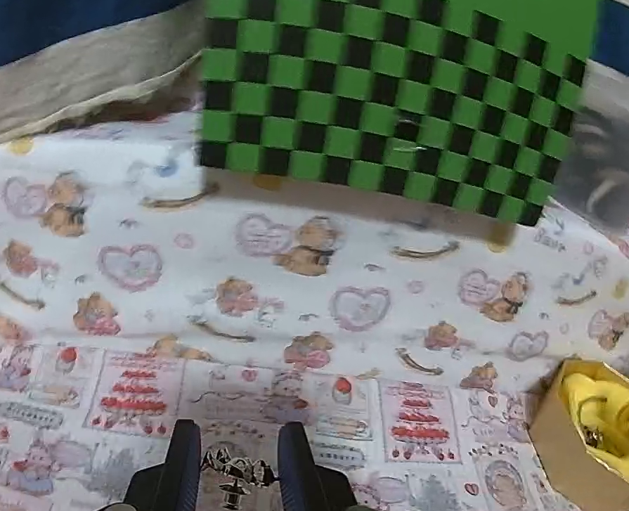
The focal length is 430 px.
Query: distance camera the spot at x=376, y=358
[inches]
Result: 10.8 in.
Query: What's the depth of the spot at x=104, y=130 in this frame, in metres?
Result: The camera is 0.208 m from the spot at x=104, y=130.
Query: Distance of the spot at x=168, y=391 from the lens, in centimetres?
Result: It's roughly 23.1 cm from the lens.
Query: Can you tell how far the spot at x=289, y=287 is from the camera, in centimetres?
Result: Around 24.0 cm.
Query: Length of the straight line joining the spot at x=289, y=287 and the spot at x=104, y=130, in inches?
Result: I'd say 5.3 in.
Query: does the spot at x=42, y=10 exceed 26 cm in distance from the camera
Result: No
